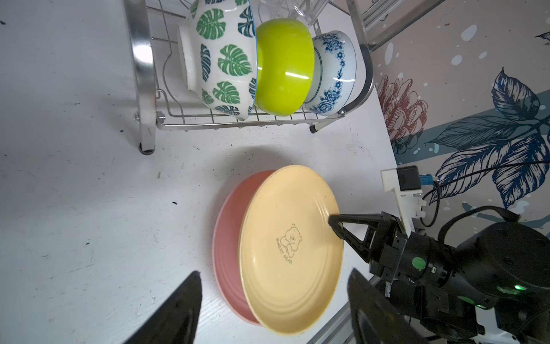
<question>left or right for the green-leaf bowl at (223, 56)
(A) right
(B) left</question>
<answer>B</answer>
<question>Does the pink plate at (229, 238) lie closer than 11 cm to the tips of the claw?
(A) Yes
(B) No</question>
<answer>B</answer>
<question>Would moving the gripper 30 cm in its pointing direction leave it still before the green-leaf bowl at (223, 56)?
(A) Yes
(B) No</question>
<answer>B</answer>
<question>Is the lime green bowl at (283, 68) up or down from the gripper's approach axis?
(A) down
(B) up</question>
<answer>B</answer>
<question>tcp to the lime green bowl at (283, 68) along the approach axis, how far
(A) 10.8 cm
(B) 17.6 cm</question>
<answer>B</answer>
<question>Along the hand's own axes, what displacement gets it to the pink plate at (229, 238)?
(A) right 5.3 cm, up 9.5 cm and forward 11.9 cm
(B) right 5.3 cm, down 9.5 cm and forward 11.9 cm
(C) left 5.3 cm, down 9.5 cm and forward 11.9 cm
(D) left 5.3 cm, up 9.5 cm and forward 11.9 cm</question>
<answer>C</answer>
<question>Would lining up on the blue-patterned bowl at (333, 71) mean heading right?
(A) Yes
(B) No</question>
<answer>A</answer>
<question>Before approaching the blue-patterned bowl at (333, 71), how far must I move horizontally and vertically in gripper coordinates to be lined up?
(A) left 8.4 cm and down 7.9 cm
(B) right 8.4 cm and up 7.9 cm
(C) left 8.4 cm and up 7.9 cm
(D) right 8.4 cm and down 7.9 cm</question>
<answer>B</answer>
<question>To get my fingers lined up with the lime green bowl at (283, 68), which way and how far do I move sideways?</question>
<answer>right 1.3 cm</answer>
